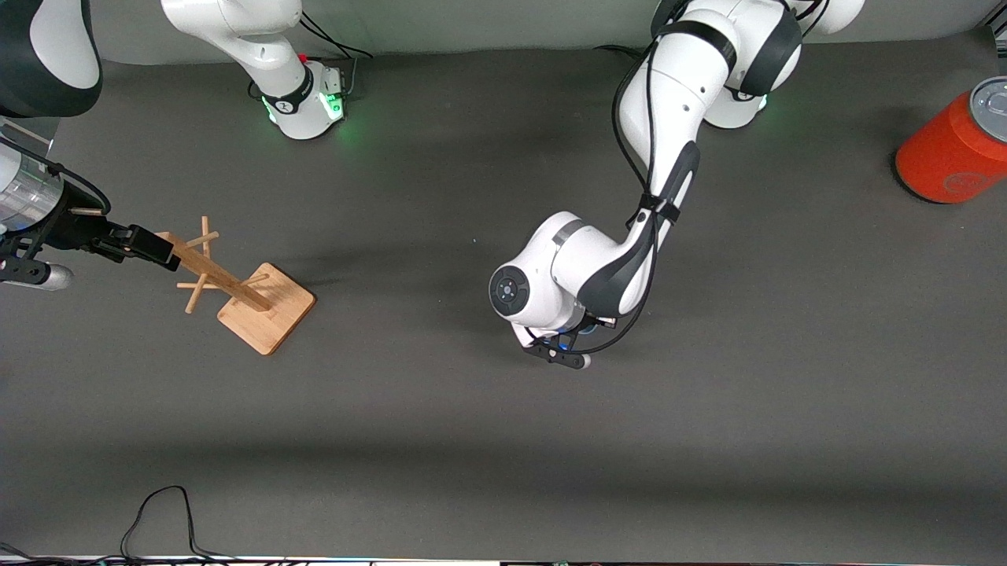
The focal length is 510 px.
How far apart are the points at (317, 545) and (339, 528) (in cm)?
4.9
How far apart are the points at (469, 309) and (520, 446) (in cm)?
29.9
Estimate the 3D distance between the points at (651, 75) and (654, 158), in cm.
10.5
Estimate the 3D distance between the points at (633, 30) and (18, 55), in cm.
122.1
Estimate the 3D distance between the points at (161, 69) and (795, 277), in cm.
165.5
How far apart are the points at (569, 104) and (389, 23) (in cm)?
48.9
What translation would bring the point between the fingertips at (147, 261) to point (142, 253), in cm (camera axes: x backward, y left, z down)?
8.5, -5.3, -0.6
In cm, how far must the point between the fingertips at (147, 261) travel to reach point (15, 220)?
19.8
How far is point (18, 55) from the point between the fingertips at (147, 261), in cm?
33.3
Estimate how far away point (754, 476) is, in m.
0.954
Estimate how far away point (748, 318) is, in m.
1.062
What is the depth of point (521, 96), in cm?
127.1
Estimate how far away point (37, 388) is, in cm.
108.2
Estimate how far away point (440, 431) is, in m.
1.012
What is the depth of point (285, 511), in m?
0.968
